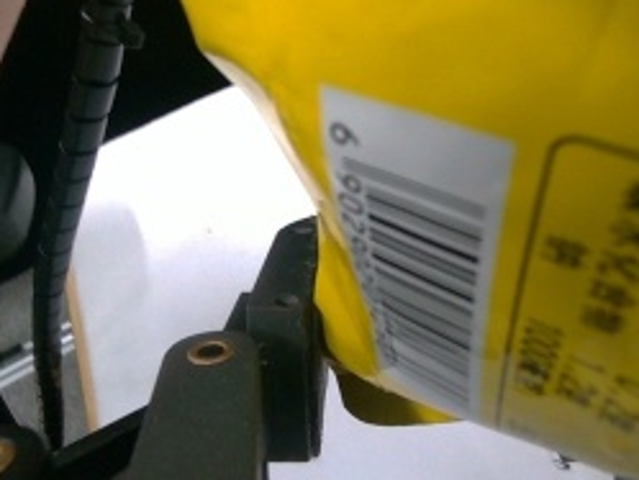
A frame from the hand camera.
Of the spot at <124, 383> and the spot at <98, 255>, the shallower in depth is the spot at <124, 383>.
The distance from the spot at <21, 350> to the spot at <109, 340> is 1082 millimeters.
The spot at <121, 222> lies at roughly 320 millimeters from the camera.
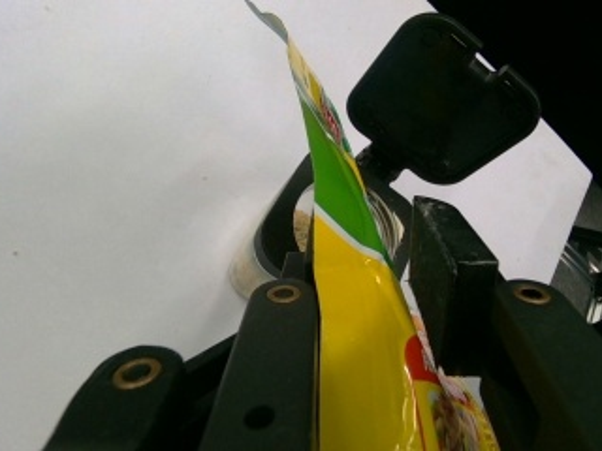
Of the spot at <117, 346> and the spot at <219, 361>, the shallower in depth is the spot at <219, 361>.
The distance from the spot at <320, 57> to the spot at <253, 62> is 61 millimeters.
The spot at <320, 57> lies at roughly 339 millimeters from the camera.
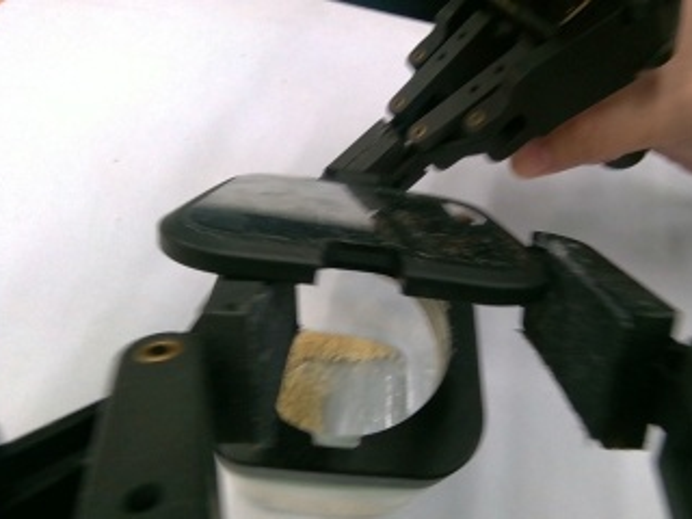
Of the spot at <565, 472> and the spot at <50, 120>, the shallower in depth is the spot at <565, 472>.
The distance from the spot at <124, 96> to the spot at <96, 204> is 88 millimeters.
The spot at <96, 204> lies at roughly 247 millimeters from the camera.
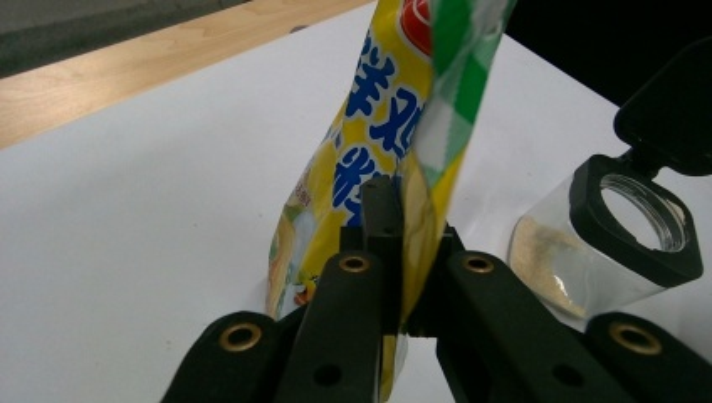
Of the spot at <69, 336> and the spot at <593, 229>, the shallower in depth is the spot at <69, 336>.
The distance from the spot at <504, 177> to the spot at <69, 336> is 324 millimeters.
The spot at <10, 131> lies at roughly 242 millimeters from the camera.
